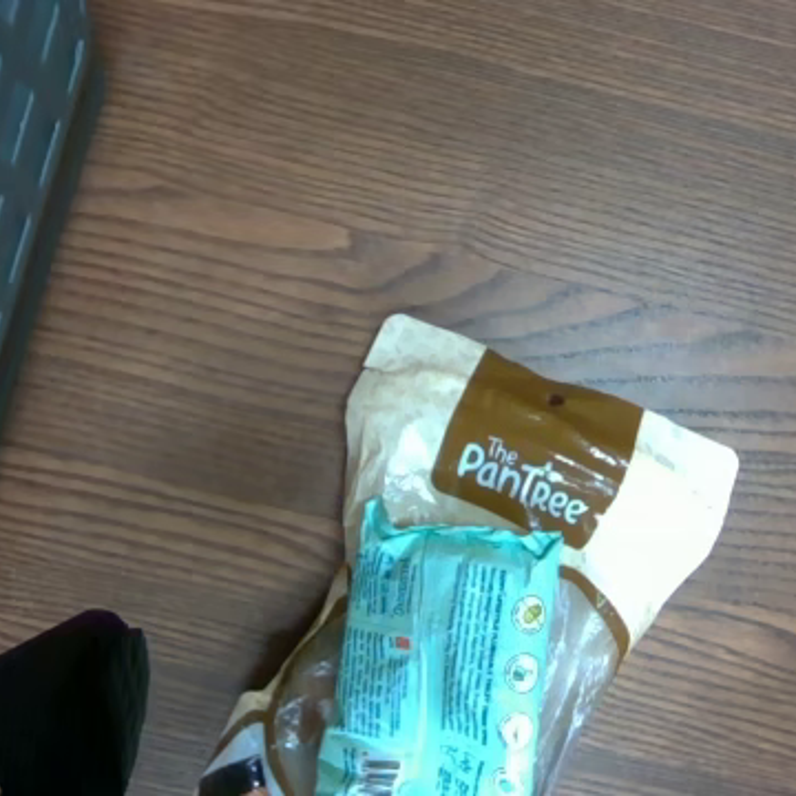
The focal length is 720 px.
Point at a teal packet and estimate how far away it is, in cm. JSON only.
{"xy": [434, 730], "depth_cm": 24.6}
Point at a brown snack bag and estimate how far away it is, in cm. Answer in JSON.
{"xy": [491, 445], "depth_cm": 27.1}
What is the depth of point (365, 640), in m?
0.248
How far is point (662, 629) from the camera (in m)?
0.307
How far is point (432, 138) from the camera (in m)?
0.314
